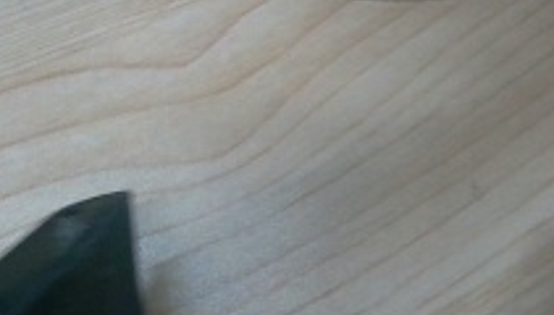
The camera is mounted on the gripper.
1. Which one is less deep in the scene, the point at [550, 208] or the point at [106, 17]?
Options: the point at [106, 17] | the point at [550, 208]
the point at [550, 208]
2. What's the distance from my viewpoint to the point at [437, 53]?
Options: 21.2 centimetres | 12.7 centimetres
12.7 centimetres
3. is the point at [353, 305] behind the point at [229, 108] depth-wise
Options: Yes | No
No
